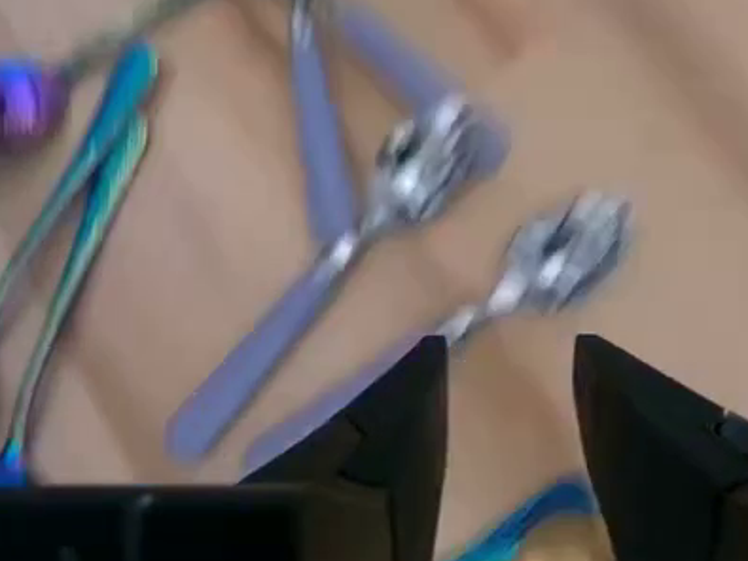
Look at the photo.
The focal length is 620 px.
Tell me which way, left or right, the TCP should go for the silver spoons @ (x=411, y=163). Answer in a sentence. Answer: In this image, the silver spoons @ (x=411, y=163) sits on the gripper's left.
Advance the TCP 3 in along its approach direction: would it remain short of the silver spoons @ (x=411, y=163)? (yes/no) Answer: yes
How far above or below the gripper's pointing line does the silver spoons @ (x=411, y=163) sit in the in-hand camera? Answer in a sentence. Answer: In the gripper frame, the vertical correction needed to align with the silver spoons @ (x=411, y=163) is 0.2 in up.
